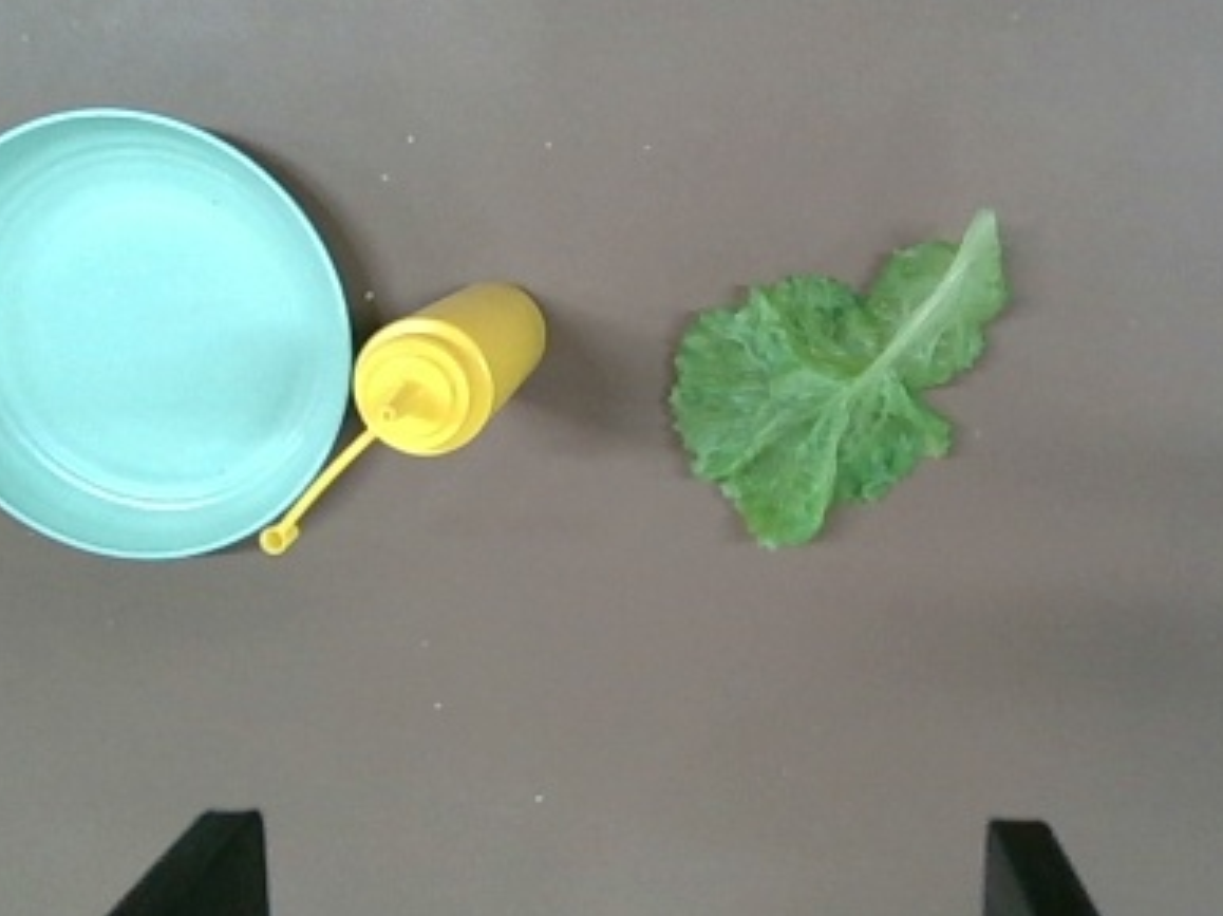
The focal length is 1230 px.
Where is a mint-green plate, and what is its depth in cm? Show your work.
Pixel: (121, 302)
Endpoints: (126, 112), (126, 556)
Apparent size = 556 − 112 = 444 px
Actual size ≈ 19.6 cm
Depth = focal length × actual size / apparent size = 1230 × 19.6 / 444 = 54.3 cm
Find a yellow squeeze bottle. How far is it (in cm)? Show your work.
Pixel: (432, 378)
Endpoints: (359, 357), (417, 456)
Apparent size = √((417 − 359)² + (456 − 357)²) = 115 px
Actual size ≈ 3.8 cm
Depth = focal length × actual size / apparent size = 1230 × 3.8 / 115 = 40.6 cm
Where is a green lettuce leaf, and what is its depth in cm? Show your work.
Pixel: (796, 410)
Endpoints: (686, 446), (984, 347)
Apparent size = √((984 − 686)² + (446 − 347)²) = 314 px
Actual size ≈ 13.8 cm
Depth = focal length × actual size / apparent size = 1230 × 13.8 / 314 = 54.1 cm
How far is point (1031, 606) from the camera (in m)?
0.575
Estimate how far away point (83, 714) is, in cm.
59.5
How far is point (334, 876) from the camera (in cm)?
61.1
